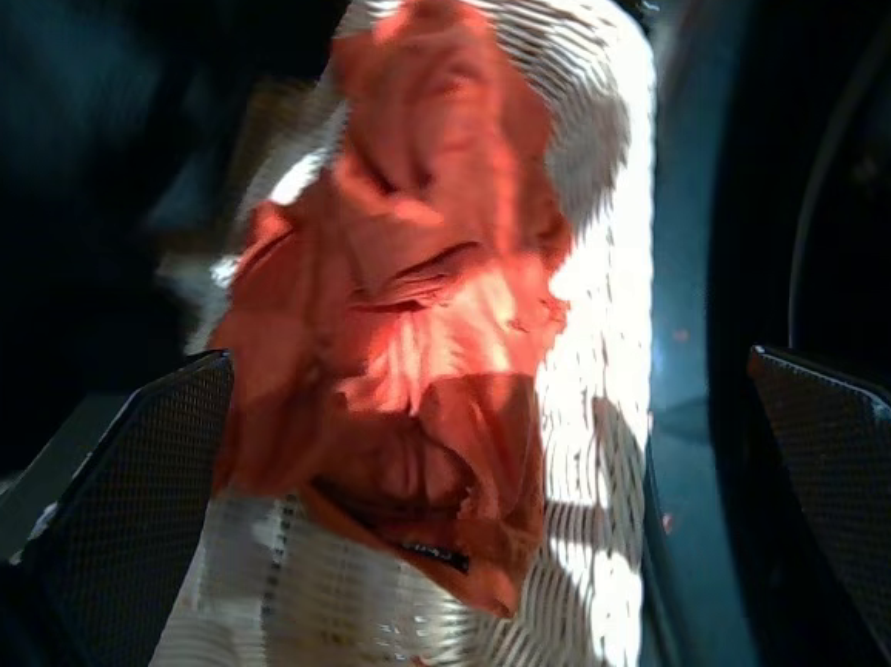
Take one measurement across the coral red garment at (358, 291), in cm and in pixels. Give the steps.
Real span ≈ 13.2 cm
Opposite edges: (236, 279), (562, 312)
Span in pixels = √((562 - 236)² + (312 - 279)²) = 328 px
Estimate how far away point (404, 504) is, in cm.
22.4
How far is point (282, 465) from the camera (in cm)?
20.2
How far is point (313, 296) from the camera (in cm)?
21.6
